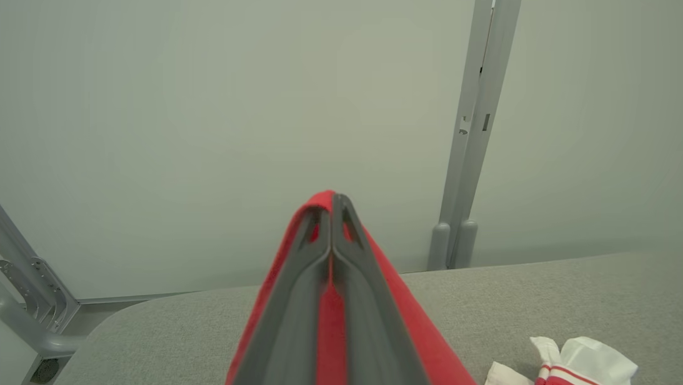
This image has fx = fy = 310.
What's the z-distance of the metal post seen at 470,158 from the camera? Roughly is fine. 65 centimetres.
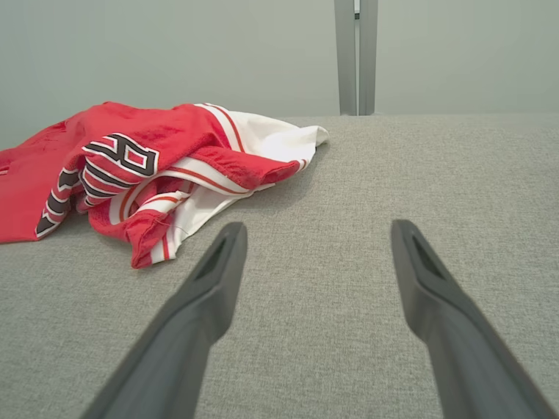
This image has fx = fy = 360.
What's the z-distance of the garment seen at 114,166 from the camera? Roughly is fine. 28 centimetres.
